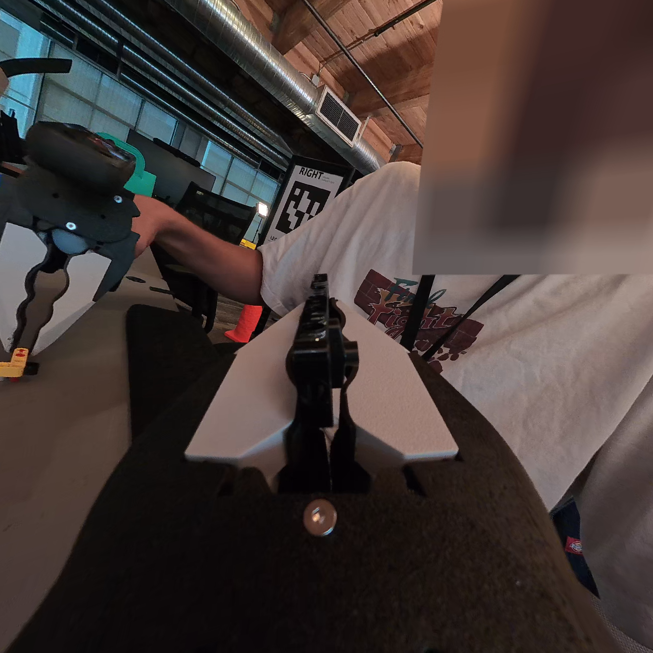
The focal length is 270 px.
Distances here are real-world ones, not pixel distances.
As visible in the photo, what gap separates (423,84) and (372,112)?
0.80 m

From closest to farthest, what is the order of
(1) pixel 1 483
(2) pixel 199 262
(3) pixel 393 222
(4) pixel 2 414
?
(1) pixel 1 483, (4) pixel 2 414, (3) pixel 393 222, (2) pixel 199 262

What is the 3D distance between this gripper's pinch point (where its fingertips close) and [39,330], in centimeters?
24.6

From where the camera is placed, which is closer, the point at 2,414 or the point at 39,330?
the point at 2,414

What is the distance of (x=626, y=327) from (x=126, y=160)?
1.314 feet

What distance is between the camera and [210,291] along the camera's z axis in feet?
3.88

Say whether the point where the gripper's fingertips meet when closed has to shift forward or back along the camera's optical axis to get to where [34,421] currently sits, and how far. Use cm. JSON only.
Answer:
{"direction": "forward", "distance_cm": 3.9}

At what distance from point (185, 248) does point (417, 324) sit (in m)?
0.31

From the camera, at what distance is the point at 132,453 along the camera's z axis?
64mm

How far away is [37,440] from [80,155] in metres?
0.18

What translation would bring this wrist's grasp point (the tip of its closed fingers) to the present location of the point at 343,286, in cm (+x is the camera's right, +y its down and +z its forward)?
(2.3, -4.0, 22.3)

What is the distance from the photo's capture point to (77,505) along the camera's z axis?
156 millimetres

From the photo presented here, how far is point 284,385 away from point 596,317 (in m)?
0.29

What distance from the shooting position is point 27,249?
213 millimetres

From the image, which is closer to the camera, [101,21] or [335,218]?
[335,218]

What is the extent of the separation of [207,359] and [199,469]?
301 millimetres

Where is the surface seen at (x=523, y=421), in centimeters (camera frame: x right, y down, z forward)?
(17.9, 8.6, 24.8)

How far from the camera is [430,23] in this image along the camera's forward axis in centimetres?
269.9

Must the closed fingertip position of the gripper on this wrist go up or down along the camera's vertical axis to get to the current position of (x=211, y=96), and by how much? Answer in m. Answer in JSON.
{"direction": "up", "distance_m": 3.939}

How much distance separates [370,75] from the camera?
3603mm

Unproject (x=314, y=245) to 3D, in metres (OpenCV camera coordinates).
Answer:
(-0.019, -0.125, 0.423)

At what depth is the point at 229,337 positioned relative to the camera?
2342 millimetres

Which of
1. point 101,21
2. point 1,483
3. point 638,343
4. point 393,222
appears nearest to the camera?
point 1,483

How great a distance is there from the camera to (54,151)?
15.6 centimetres

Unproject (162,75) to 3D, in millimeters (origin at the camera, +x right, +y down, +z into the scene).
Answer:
(-2791, -4272, 4660)

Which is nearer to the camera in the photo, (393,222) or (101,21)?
(393,222)

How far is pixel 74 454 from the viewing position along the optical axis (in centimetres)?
18.2
